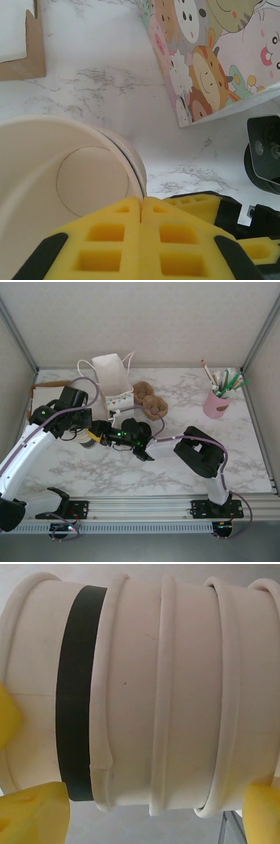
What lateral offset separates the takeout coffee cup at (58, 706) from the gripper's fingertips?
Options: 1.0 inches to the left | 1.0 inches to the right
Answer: 1.0 inches to the left
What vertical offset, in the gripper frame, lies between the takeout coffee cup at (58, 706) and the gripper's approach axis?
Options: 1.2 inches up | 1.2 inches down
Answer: 1.2 inches up
